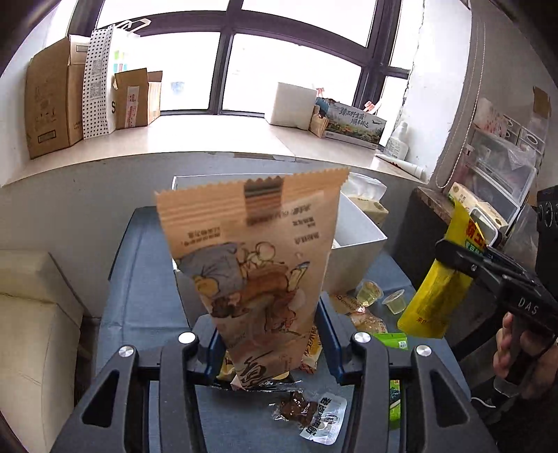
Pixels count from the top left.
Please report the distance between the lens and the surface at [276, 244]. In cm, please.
6.7

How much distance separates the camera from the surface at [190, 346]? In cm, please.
7.1

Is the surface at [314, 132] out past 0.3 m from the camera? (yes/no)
yes

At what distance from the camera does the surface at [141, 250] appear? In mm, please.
334

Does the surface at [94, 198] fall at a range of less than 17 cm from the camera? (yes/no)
no

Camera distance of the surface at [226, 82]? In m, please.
0.727

